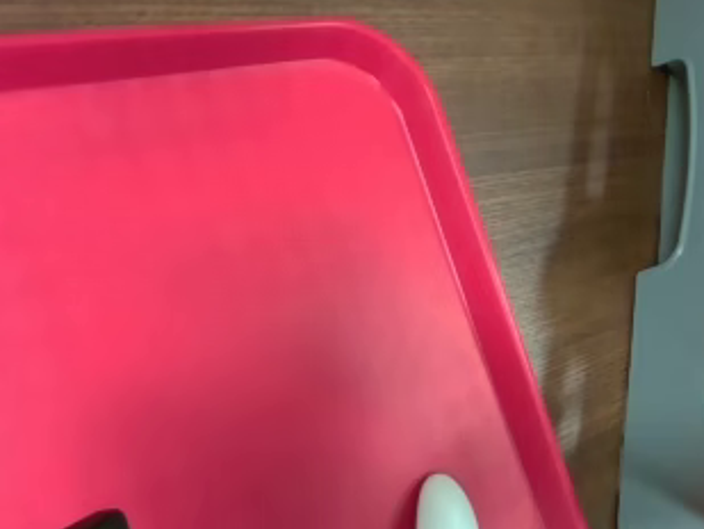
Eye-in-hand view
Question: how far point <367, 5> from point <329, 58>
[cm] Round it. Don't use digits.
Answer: four centimetres

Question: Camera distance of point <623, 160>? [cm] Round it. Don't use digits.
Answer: forty-five centimetres

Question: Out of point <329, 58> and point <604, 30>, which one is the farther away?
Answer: point <604, 30>

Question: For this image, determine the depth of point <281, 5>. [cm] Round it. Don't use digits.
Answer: thirty-five centimetres

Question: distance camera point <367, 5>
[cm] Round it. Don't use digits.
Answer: thirty-seven centimetres

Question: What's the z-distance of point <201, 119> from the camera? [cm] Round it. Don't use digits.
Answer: thirty-two centimetres

